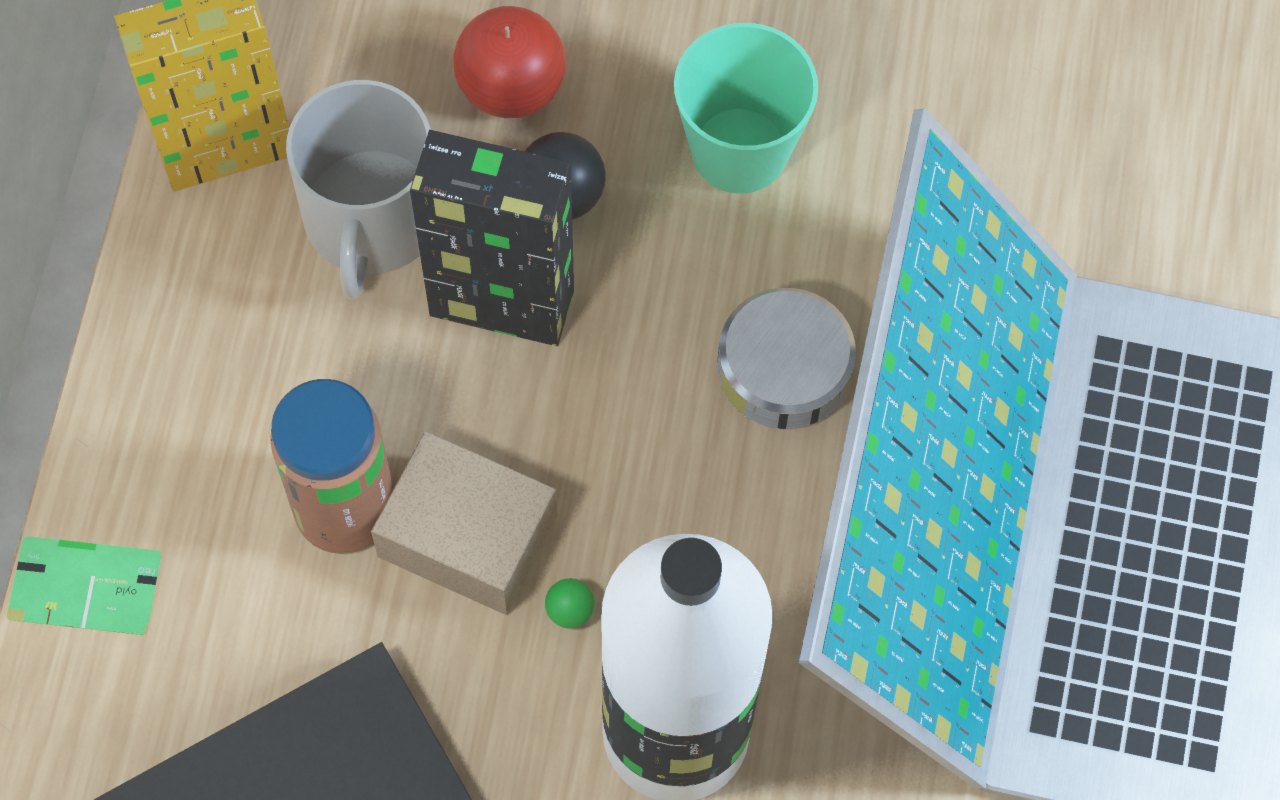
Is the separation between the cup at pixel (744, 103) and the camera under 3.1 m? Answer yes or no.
Yes
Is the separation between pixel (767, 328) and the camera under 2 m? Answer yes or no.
Yes
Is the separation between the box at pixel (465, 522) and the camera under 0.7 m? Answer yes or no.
No
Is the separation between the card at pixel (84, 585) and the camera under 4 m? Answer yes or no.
Yes
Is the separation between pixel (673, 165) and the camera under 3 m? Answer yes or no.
Yes
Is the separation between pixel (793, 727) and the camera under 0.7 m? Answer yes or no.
No
